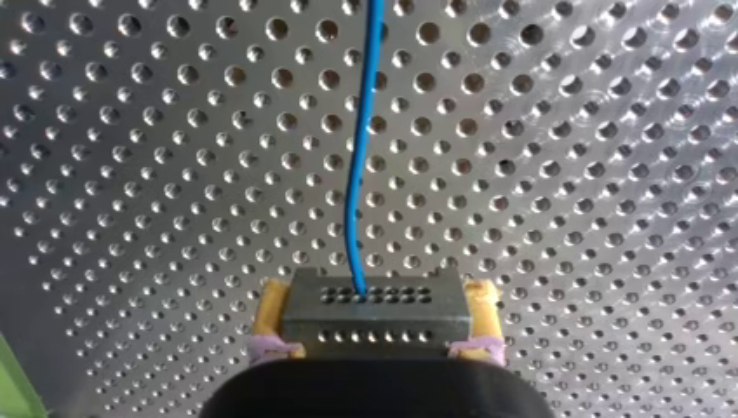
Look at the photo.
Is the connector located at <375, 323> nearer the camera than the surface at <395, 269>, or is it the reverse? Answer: The connector located at <375, 323> is closer.
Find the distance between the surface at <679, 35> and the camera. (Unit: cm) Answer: Somewhere near 20.4 cm.
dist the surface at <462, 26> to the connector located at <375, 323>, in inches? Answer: Straight line: 5.5 in.
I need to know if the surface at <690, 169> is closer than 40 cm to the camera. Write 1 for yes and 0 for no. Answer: 1
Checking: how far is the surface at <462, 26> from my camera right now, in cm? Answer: The depth is 20.4 cm.
